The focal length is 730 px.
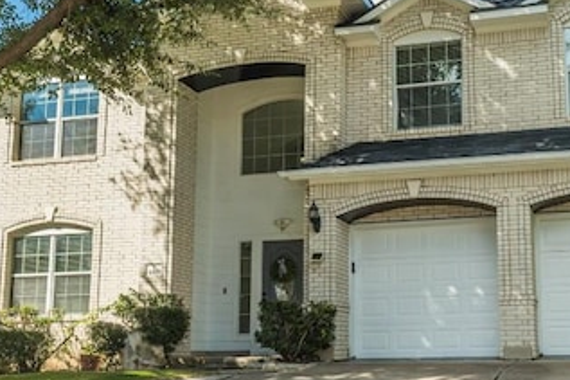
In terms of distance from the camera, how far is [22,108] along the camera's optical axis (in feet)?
54.8

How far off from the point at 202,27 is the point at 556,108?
6882mm

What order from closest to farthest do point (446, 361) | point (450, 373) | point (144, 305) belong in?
point (450, 373)
point (446, 361)
point (144, 305)

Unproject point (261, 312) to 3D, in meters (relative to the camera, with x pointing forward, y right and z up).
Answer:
(12.55, -0.38, -2.09)

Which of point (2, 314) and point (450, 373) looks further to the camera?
point (2, 314)

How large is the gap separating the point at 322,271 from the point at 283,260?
2.33 m

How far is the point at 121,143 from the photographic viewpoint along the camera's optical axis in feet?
50.7

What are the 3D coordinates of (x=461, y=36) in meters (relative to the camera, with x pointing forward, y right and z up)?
(13.52, 3.31, 2.87)

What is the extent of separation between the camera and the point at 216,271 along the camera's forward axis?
1555 cm

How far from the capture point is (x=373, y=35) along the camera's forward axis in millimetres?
13831

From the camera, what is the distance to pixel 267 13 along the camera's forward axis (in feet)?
41.0

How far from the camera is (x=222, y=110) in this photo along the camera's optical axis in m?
16.3

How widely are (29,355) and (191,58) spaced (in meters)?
6.36

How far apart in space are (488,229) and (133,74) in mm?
6702

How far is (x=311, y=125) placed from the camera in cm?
1402

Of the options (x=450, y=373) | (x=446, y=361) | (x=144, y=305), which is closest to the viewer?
(x=450, y=373)

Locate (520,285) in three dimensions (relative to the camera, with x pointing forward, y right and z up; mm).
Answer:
(11454, 3840, -1553)

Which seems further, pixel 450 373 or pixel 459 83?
pixel 459 83

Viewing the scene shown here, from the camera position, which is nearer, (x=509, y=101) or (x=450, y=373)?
(x=450, y=373)

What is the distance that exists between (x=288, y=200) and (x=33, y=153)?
5588 millimetres

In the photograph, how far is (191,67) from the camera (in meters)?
15.0

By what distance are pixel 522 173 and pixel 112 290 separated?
8170 millimetres

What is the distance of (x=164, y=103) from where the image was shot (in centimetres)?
1532
